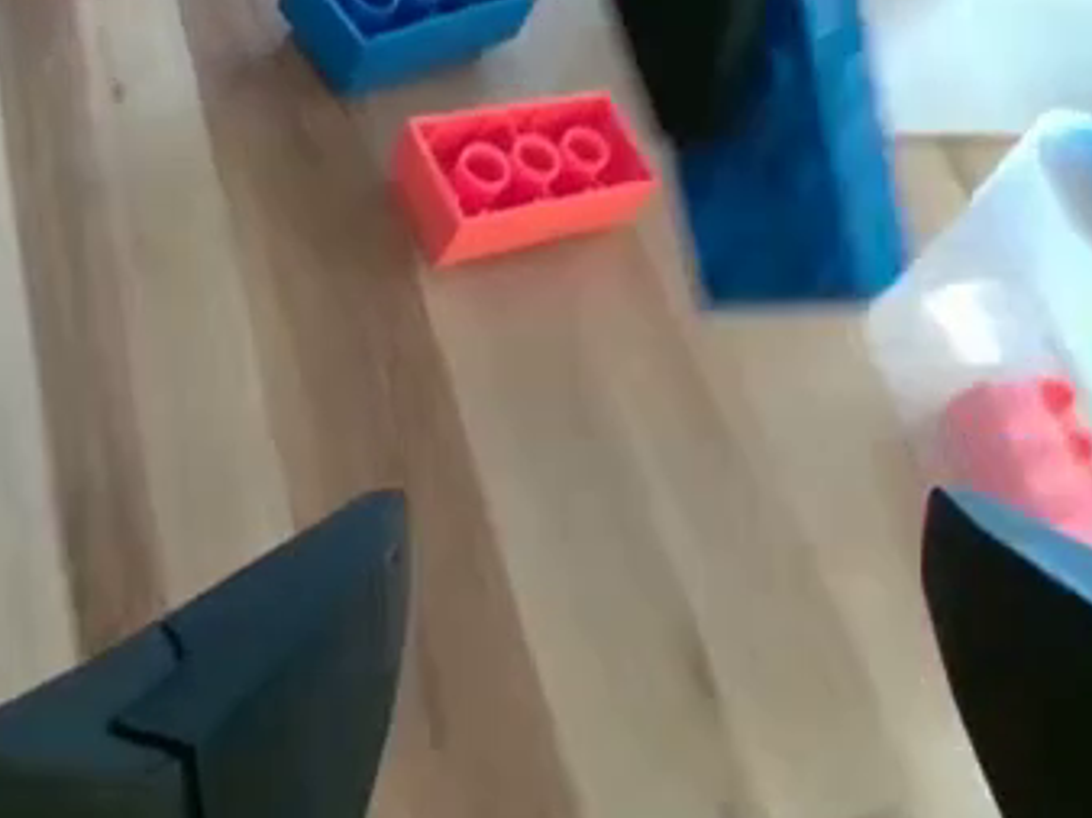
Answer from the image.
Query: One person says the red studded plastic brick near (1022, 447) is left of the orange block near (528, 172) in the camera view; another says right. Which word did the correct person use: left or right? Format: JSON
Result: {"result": "right"}
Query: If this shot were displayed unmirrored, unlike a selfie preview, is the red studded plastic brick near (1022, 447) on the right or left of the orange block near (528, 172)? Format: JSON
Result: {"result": "right"}
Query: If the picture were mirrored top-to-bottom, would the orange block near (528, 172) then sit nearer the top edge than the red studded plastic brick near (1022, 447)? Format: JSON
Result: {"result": "no"}
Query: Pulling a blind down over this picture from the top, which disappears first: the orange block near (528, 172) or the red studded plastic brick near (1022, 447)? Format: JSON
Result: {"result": "the orange block"}
